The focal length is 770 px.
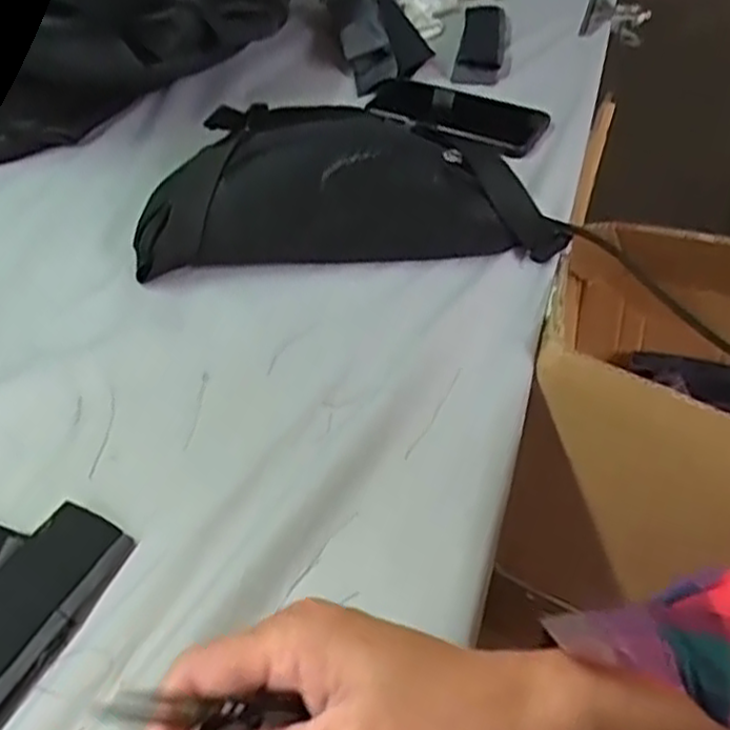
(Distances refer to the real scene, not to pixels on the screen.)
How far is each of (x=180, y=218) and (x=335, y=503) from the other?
24.5 cm

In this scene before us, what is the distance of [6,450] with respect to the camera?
0.454 meters

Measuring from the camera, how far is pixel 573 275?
3.059 feet

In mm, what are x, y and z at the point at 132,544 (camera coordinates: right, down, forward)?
(-124, 96, 413)

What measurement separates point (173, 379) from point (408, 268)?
183mm

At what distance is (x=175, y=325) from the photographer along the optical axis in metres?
0.520

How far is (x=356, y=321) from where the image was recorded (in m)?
0.512

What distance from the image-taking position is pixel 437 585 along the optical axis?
41.1 cm

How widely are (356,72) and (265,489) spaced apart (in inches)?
19.50

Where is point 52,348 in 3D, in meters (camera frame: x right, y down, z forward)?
(-0.208, -0.011, 0.514)

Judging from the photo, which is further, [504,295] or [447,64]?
[447,64]

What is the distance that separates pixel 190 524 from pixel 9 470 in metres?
0.113

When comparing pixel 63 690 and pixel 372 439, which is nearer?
pixel 63 690

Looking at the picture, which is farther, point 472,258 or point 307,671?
point 472,258

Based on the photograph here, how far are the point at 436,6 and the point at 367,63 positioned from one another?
15.3cm

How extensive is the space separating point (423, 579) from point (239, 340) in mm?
194

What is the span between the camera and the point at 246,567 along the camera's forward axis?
40.9 cm

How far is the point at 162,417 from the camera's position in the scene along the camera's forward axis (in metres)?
0.472

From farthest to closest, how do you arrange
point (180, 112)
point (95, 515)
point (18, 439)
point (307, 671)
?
point (180, 112), point (18, 439), point (95, 515), point (307, 671)

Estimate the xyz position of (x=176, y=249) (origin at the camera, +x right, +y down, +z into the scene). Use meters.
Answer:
(-0.133, -0.081, 0.546)

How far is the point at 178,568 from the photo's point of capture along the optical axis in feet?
1.331

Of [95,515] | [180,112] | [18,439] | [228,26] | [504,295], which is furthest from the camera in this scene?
[180,112]

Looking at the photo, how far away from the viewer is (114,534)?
0.413 m
